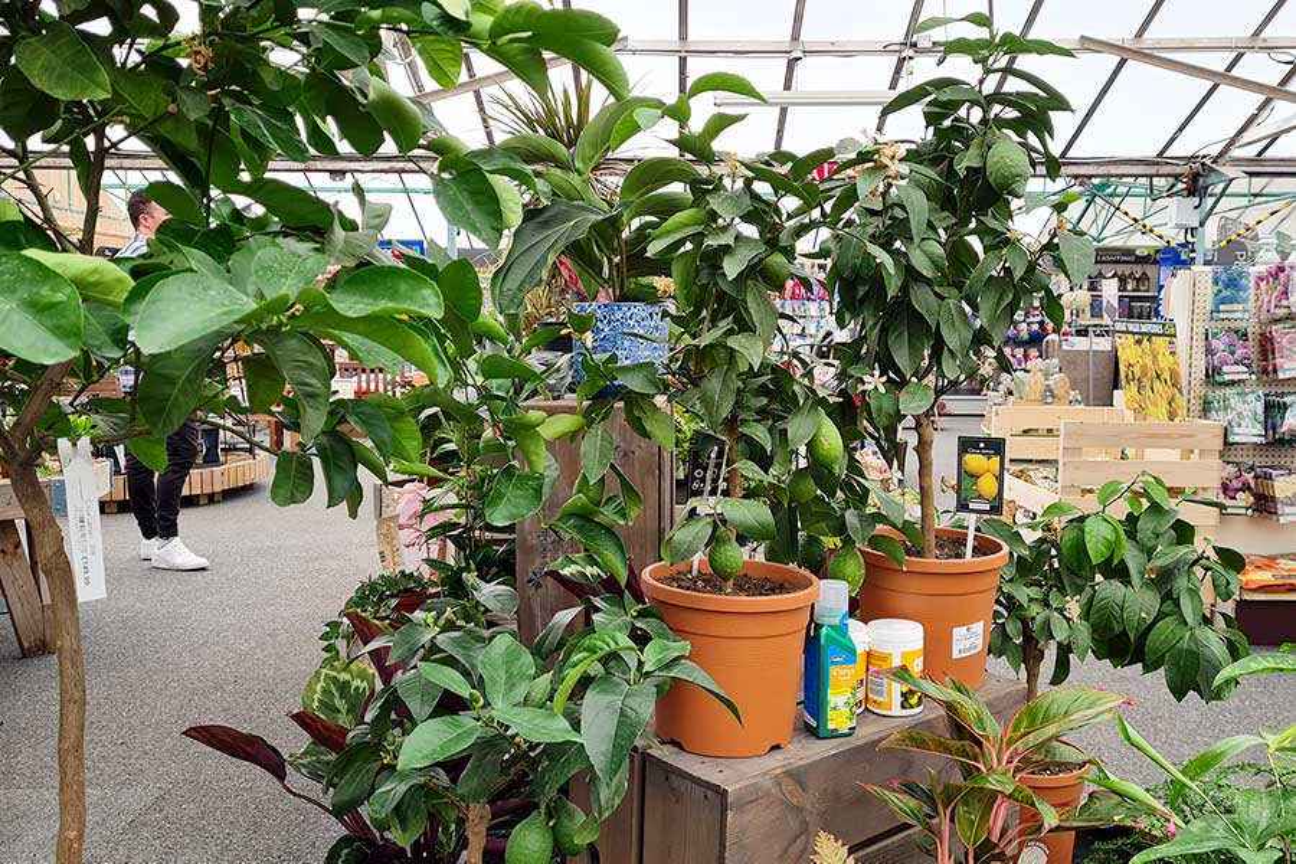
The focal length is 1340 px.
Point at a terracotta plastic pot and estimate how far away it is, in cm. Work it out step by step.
Position in the image: (735, 661)
Edge pixels: (723, 755), (748, 562)
Size in pixels = sqrt((748 - 723)^2 + (755 - 562)^2) = 195 px
Physical size ≈ 26.4 cm
Distance = focal length * physical size / size in pixels = 1340 * 26.4 / 195 = 181.4 cm
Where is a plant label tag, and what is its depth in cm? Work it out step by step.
Position in the image: (84, 520)
Edge pixels: (75, 444), (92, 599)
Size in pixels = sqrt((92 - 75)^2 + (599 - 444)^2) = 156 px
Physical size ≈ 19.3 cm
Distance = focal length * physical size / size in pixels = 1340 * 19.3 / 156 = 165.8 cm
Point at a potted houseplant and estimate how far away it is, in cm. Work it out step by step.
Position in the image: (943, 307)
Edge pixels: (932, 670), (972, 13)
Size in pixels = sqrt((972 - 932)^2 + (670 - 13)^2) = 658 px
Physical size ≈ 102.6 cm
Distance = focal length * physical size / size in pixels = 1340 * 102.6 / 658 = 208.9 cm
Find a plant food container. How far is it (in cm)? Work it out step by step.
Position in the image: (889, 657)
Edge pixels: (892, 716), (896, 618)
Size in pixels = sqrt((896 - 892)^2 + (716 - 618)^2) = 98 px
Physical size ≈ 14.6 cm
Distance = focal length * physical size / size in pixels = 1340 * 14.6 / 98 = 199.6 cm
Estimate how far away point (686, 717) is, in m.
1.83
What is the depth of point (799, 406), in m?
1.87
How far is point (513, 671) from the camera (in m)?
1.53
